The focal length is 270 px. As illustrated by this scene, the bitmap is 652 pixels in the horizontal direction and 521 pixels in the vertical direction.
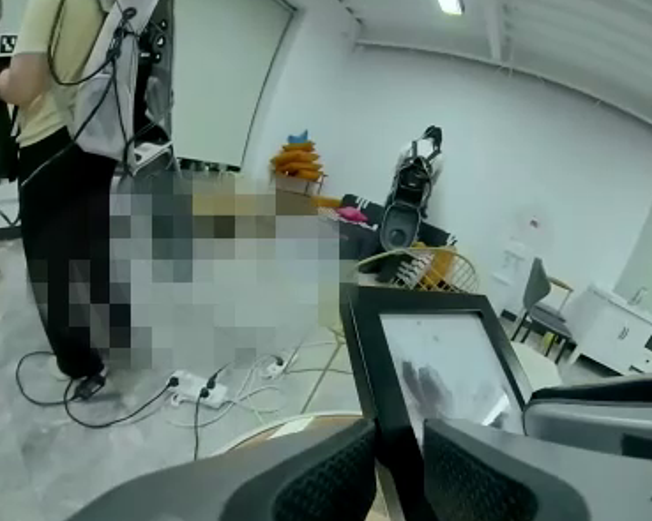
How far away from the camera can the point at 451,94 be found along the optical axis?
8.370ft

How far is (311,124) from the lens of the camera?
126.63 inches

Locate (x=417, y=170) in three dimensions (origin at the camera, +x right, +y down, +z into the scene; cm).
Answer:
(71.9, -75.5, 207.0)

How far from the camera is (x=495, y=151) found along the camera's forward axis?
235.3 centimetres

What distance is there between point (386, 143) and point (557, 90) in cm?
198.7

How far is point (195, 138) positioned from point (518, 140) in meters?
3.18

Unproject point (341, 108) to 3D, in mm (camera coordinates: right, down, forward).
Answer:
(135, -1961, 3308)

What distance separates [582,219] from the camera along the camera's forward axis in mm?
1895

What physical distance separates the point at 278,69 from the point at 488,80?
2.21 metres

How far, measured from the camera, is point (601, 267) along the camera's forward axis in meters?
1.80

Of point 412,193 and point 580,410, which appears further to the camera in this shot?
point 412,193

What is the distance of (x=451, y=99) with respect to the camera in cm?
256.0

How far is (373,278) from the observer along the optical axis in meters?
2.53

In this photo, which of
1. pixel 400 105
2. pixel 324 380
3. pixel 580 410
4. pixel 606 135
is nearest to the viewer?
pixel 580 410

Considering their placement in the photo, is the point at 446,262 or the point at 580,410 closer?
the point at 580,410

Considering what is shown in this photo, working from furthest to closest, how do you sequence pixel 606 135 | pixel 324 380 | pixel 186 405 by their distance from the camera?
pixel 606 135 > pixel 324 380 > pixel 186 405

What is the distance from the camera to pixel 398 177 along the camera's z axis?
215.6 cm

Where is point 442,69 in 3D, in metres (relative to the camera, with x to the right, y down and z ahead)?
(1.189, -2.228, 2.571)

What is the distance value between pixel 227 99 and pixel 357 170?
165.0cm

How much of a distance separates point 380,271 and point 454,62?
2524 millimetres

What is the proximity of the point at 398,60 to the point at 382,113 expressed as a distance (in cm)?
71.3

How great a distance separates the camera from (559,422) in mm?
82

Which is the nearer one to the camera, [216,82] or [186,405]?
[186,405]
